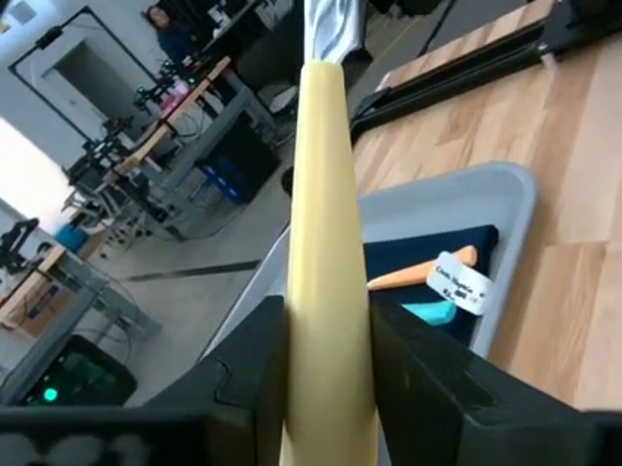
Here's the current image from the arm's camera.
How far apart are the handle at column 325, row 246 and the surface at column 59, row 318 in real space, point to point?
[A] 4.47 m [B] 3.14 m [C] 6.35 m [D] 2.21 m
B

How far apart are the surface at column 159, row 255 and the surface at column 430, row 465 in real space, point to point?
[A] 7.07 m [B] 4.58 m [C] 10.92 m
B

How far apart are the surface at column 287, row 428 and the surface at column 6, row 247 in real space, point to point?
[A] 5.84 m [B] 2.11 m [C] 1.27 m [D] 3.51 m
D

